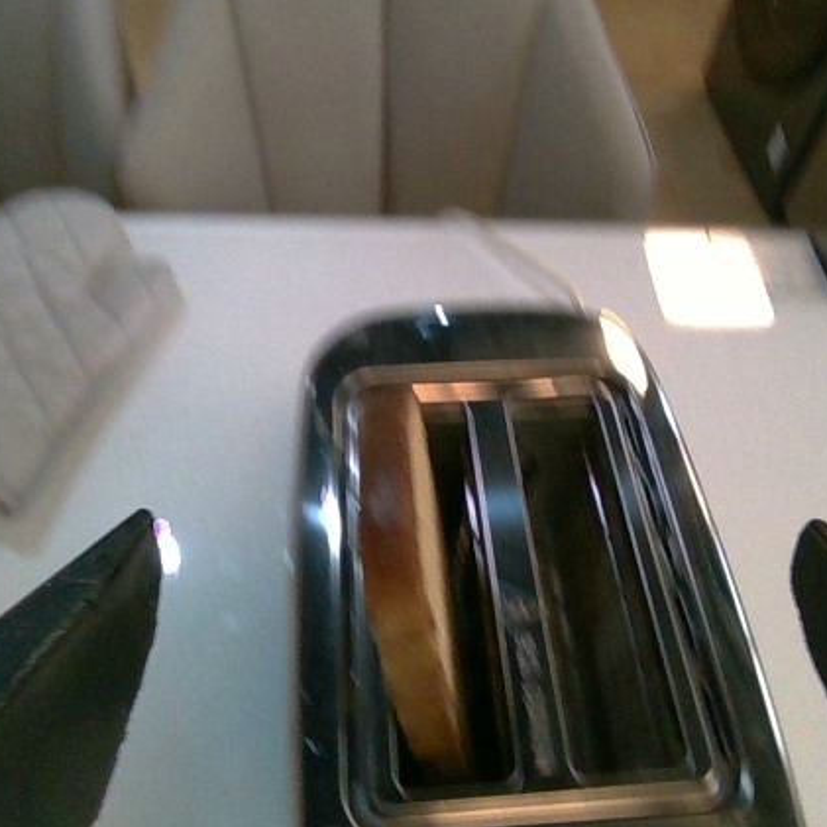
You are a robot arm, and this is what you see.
Question: The toaster located at x=325, y=537 to the bread located at x=407, y=576, how far?
Answer: 59 mm.

Question: Actual length of the bread, please.
Answer: 140 mm.

Question: Order the toaster and the bread by distance to the camera: which is closest?
Answer: The bread.

